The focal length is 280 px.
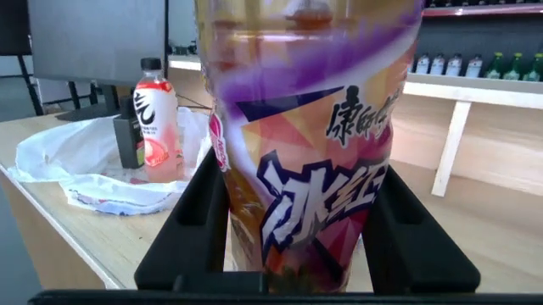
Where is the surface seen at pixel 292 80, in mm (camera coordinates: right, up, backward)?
(5, 16, -63)

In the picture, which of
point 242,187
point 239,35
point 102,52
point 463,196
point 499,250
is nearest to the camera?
point 239,35

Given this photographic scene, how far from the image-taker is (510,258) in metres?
0.318

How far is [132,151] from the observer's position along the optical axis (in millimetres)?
513

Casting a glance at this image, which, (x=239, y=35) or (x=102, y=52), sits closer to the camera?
(x=239, y=35)

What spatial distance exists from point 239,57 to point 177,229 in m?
0.050

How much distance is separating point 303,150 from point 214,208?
0.035m

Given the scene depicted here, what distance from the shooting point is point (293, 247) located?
86 mm

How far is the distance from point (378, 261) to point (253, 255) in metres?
0.040

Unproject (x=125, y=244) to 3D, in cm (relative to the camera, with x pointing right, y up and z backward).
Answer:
(-17.7, -11.1, -34.2)

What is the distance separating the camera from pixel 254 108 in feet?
0.224

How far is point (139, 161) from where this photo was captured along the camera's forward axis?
1.728 ft

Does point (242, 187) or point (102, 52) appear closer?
point (242, 187)

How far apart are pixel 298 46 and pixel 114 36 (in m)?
0.914

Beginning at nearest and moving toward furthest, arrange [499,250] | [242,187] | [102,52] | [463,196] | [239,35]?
1. [239,35]
2. [242,187]
3. [499,250]
4. [463,196]
5. [102,52]

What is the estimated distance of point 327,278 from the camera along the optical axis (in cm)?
9.5

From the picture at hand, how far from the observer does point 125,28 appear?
0.774 m

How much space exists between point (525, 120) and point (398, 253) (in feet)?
1.539

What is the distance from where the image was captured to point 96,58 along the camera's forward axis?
82.6 cm

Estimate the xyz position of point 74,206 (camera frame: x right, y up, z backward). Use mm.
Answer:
(-296, -79, -419)

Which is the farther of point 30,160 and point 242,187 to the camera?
point 30,160

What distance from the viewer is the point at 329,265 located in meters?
0.093

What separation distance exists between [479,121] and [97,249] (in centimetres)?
56.1
